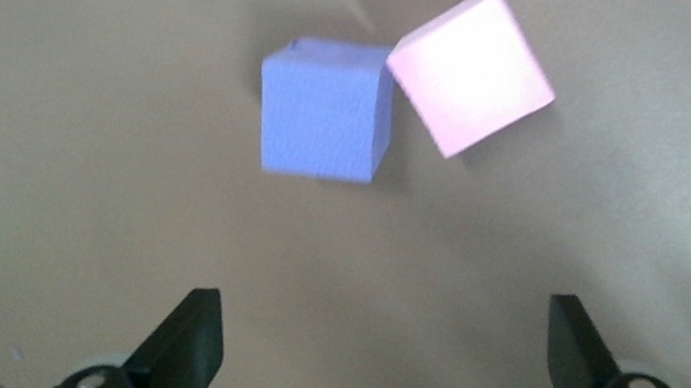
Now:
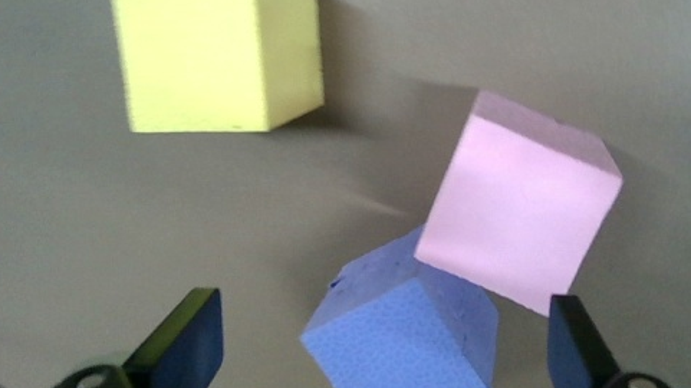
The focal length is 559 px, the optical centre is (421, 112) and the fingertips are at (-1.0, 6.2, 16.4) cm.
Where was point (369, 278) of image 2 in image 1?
[334, 54]
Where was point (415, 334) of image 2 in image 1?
[350, 110]
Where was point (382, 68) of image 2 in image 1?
out of view
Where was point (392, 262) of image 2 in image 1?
[354, 56]
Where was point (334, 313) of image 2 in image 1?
[297, 60]
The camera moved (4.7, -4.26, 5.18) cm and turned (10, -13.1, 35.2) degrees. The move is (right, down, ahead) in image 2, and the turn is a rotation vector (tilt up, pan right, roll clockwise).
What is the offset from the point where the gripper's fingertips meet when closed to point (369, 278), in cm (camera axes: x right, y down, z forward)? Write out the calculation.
In image 1: (334, 54)
Lens distortion: small
With the camera's turn undone = (334, 54) rotated by (-10, 13.1, -35.2) degrees = (467, 168)
Parallax in y = 168 - 278 = -110 px
Pixels from centre = 168 - 112 = 56 px
Depth = (focal length * move down - pixels from centre * move ahead) / parallax = (559 * (-4.26) - 56 * 5.18) / (-110) = (-2381.34 - 290.08) / (-110) = -2671.42 / (-110) = 24.3 cm
Right of the camera = (x - centre x) * depth / focal length = (369 - 421) * 24.3 / 559 = -2.3 cm
Down from the camera = (y - centre y) * depth / focal length = (278 - 112) * 24.3 / 559 = 7.2 cm
From the fingertips = (right, down, depth) - fingertips = (-2.3, 7.2, 24.3) - (-1.0, 6.2, 16.4) = (-1.3, 1.0, 7.9) cm
Would closing now pinch that exact spot? no
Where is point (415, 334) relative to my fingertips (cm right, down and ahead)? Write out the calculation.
In image 1: (350, 110)
Lens distortion: small
With the camera's turn undone = (350, 110) rotated by (-10, 13.1, -35.2) degrees = (512, 206)
Parallax in y = 206 - 334 = -128 px
Pixels from centre = 206 - 112 = 94 px
Depth = (focal length * move down - pixels from centre * move ahead) / parallax = (559 * (-4.26) - 94 * 5.18) / (-128) = (-2381.34 - 486.92) / (-128) = -2868.26 / (-128) = 22.4 cm
Right of the camera = (x - centre x) * depth / focal length = (415 - 421) * 22.4 / 559 = -0.2 cm
Down from the camera = (y - centre y) * depth / focal length = (334 - 112) * 22.4 / 559 = 8.9 cm
From the fingertips = (right, down, depth) - fingertips = (-0.2, 8.9, 22.4) - (-1.0, 6.2, 16.4) = (0.8, 2.7, 6.0) cm
Would closing now pinch that exact spot? no
